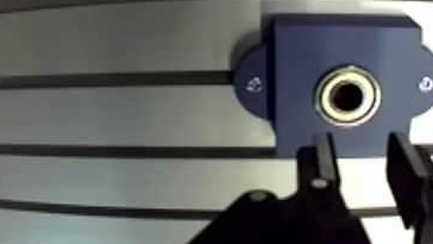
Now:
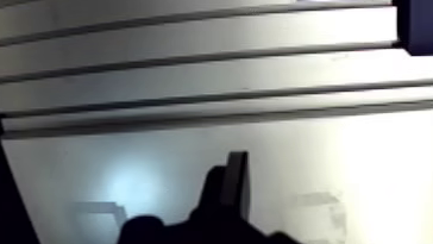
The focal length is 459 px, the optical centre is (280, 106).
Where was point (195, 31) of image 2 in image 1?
[105, 174]
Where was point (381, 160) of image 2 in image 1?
out of view
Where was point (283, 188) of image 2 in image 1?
out of view
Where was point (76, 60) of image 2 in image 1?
out of view
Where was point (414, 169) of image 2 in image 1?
out of view
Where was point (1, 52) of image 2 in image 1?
out of view
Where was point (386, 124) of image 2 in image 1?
out of view
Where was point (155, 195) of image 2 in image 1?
out of view
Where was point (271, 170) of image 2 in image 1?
out of view
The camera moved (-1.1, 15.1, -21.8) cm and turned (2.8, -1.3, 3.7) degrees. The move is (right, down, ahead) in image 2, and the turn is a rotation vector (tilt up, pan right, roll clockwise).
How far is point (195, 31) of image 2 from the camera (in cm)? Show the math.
Same point in image 1: (105, 174)
Lens distortion: too large to triangulate
Estimated depth ≈ 50.6 cm
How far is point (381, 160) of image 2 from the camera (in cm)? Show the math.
Same point in image 1: out of view, so can't triangulate
Estimated depth ≈ 56.6 cm
